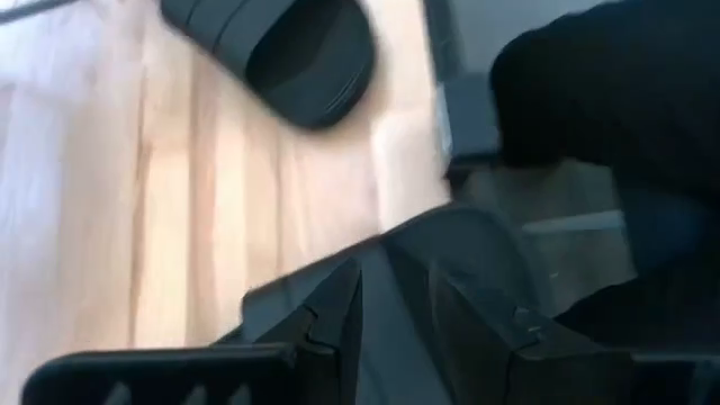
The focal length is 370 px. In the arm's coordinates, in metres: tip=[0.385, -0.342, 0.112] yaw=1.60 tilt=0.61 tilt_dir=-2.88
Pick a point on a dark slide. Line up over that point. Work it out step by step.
Dark slide: pixel (294, 45)
Spot straight below the gripper: (406, 278)
Gap right in the image ≈ -0.072 m
Gap up in the image ≈ 0.154 m
Image right, in the arm's axes = (cos(yaw), sin(yaw)) = (cos(1.60), sin(1.60)) = (-0.029, 1.000)
Image up, in the arm's axes = (-sin(yaw), cos(yaw)) = (-1.000, -0.029)
Move = gap right × image right + gap up × image up = -0.072 × (-0.029, 1.000) + 0.154 × (-1.000, -0.029) = (-0.152, -0.076) m
New position = tip + move = (0.385, -0.342) + (-0.152, -0.076) = (0.233, -0.418) m
Distance to move = √((-0.152)² + (-0.076)²) = 0.170 m
Already lined up (within 0.02 m)? 0.170 ≥ 0.02, so no
